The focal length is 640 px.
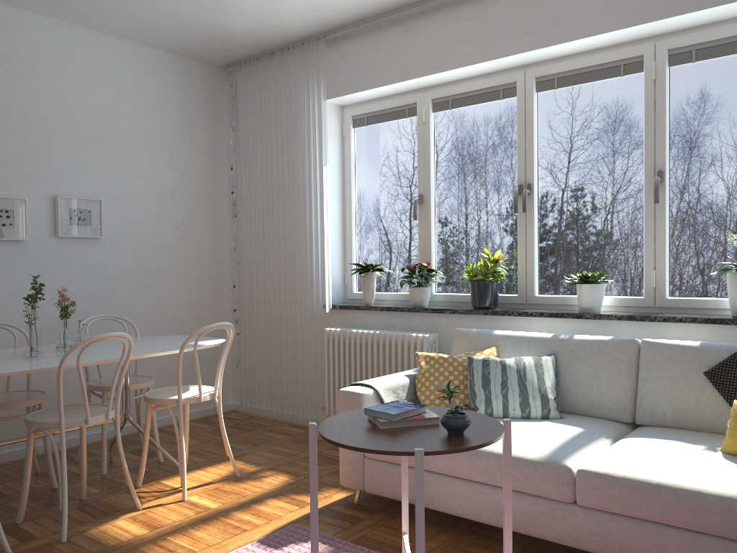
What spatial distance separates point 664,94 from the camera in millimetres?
3456

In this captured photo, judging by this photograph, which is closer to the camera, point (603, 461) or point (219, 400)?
point (603, 461)

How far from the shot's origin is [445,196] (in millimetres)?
4392

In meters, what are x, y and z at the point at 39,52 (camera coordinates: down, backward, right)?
(-1.55, -4.22, -2.17)

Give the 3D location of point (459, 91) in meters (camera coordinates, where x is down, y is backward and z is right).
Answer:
(-1.31, -4.25, 0.61)

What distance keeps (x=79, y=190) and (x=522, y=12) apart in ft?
10.3

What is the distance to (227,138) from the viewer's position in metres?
5.42

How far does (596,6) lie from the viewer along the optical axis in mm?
3457

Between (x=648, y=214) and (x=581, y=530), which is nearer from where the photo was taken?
(x=581, y=530)

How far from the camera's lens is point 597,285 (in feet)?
11.7

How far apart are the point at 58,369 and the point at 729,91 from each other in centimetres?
356

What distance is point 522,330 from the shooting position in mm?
3787

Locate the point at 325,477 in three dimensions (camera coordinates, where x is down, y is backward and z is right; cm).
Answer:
(109, -369, -25)

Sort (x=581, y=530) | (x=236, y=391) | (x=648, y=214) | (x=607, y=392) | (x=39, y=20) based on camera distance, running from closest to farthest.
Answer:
(x=581, y=530)
(x=607, y=392)
(x=648, y=214)
(x=39, y=20)
(x=236, y=391)

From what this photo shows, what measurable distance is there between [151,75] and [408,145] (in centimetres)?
205

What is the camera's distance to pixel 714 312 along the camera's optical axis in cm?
335

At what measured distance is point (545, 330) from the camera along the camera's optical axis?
3701mm

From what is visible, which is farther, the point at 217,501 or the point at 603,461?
the point at 217,501

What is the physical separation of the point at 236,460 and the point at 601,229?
2.64 metres

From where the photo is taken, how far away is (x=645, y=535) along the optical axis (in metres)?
2.28

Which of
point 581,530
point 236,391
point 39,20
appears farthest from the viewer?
point 236,391

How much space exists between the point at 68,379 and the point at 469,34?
11.5 feet

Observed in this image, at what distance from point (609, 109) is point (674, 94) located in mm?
347
